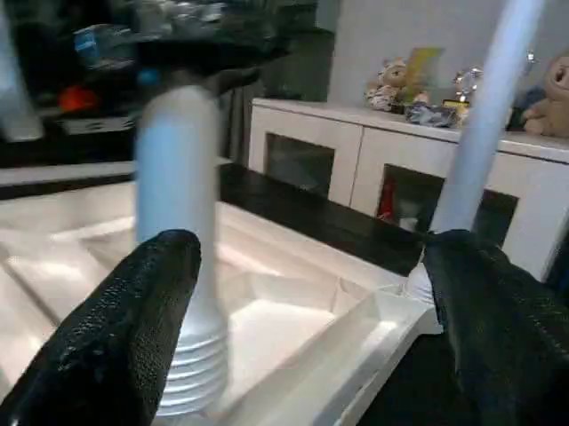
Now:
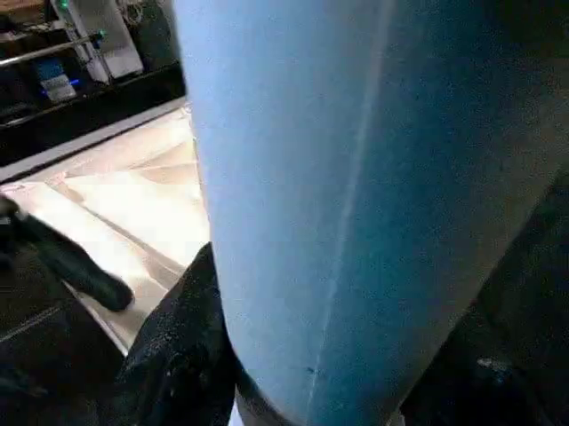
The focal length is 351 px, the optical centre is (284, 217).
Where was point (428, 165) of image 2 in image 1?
out of view
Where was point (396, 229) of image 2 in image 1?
out of view
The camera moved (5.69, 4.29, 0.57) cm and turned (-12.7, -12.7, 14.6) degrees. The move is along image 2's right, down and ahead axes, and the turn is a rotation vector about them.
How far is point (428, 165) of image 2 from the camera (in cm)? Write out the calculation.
Same point in image 1: out of view, so can't triangulate
Depth ≈ 3.7 cm
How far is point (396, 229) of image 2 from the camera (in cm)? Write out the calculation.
Same point in image 1: out of view, so can't triangulate
Depth ≈ 4.2 cm
